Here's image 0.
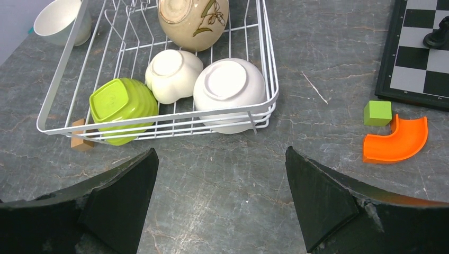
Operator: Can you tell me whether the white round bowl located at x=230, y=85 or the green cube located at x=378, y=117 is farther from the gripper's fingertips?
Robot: green cube
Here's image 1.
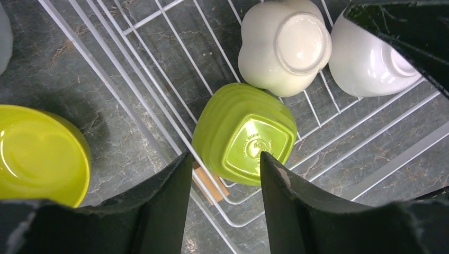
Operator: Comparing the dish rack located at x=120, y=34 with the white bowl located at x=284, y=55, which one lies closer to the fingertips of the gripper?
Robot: white bowl
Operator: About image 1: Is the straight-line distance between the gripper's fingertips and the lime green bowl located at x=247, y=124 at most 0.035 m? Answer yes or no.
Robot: no
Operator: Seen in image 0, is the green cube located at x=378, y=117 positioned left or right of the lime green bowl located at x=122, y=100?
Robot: right
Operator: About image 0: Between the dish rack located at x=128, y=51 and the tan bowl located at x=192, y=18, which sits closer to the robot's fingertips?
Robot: tan bowl
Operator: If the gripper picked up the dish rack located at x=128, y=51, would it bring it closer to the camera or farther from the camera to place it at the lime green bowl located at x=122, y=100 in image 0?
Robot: closer
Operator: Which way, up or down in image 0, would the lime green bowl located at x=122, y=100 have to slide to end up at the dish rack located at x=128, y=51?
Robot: up
